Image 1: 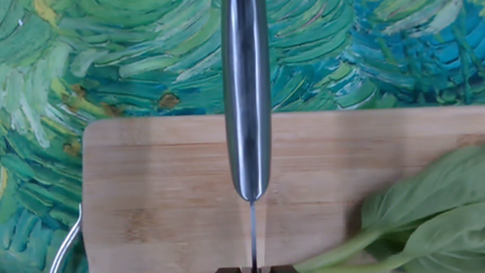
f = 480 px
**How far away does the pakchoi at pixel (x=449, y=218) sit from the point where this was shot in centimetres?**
27.0

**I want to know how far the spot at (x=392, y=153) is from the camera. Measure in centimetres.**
29.1

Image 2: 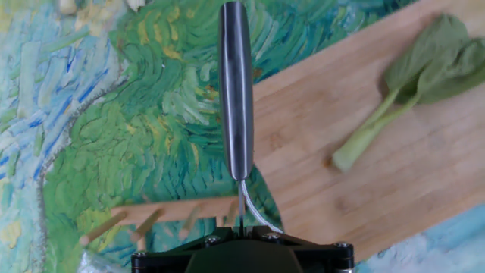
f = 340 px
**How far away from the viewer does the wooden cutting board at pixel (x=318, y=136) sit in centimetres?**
37.0

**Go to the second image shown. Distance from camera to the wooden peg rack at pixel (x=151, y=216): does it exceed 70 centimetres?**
No

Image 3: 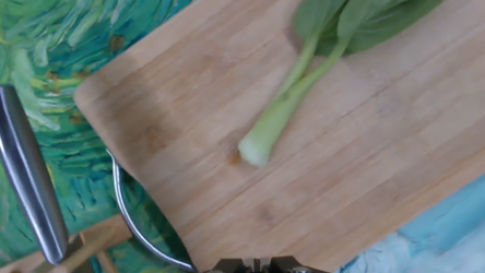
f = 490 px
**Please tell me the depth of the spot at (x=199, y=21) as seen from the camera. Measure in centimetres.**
37.5

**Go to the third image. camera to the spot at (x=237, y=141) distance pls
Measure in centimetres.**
38.1

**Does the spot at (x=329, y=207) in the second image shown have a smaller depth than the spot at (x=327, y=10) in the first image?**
No

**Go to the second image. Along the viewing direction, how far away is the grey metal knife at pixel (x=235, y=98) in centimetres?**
15.9

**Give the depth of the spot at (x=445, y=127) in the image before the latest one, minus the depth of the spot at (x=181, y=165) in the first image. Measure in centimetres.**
8.0

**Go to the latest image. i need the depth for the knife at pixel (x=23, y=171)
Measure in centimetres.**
31.5

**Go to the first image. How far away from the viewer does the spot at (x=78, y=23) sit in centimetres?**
31.6

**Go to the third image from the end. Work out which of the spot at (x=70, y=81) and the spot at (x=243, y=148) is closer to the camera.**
spot at (x=243, y=148)

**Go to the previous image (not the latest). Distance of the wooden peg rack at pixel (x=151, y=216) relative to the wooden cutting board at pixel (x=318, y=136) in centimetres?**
19.5

